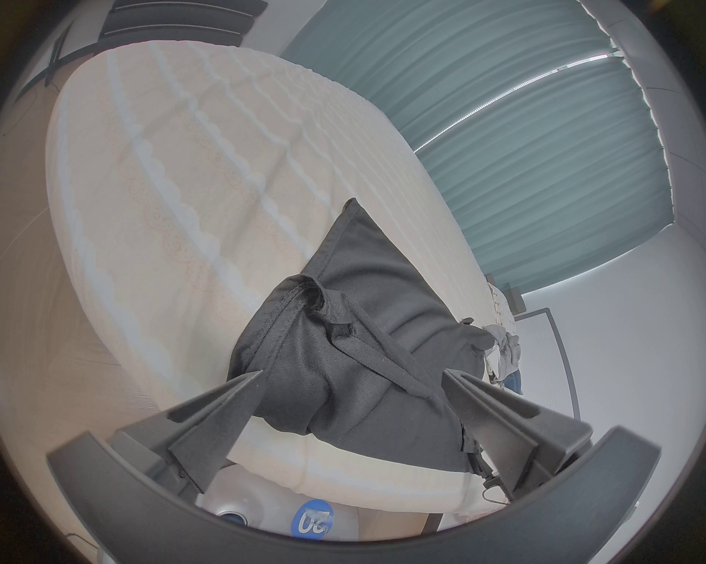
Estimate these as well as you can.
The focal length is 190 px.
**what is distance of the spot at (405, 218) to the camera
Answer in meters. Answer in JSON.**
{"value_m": 0.422}

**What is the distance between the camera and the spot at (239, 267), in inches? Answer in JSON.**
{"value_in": 5.3}

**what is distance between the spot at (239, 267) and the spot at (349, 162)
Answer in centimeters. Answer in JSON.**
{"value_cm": 30.5}

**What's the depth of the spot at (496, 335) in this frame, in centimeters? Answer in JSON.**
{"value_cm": 63.3}

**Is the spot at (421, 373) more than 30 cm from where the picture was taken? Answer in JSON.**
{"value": false}

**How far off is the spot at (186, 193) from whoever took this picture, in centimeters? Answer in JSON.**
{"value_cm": 11.5}

